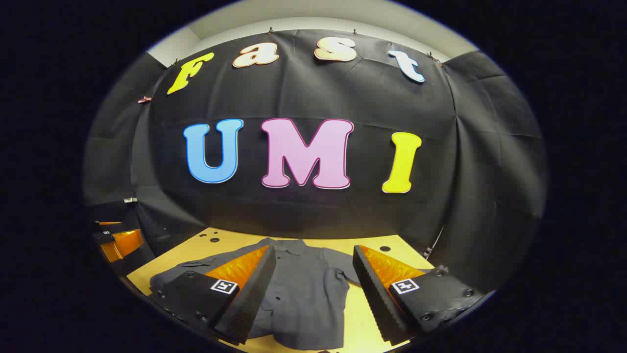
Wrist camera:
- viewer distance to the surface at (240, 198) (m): 0.644
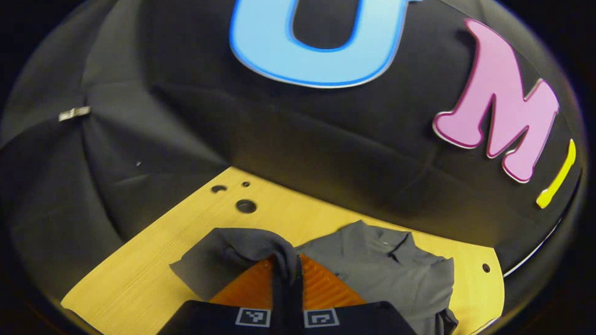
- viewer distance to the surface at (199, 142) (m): 0.508
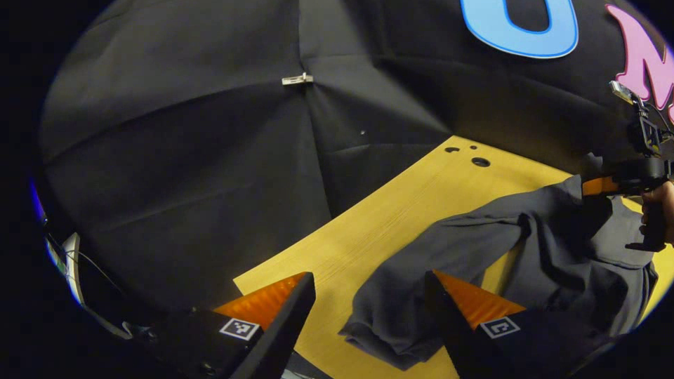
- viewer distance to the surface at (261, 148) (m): 0.630
